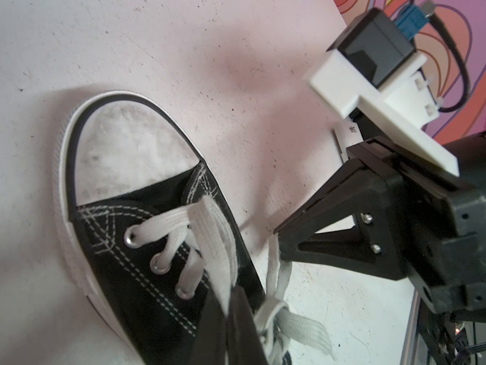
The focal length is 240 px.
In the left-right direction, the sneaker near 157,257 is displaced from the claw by 0.031 m left.
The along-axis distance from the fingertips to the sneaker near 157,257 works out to 0.018 m.
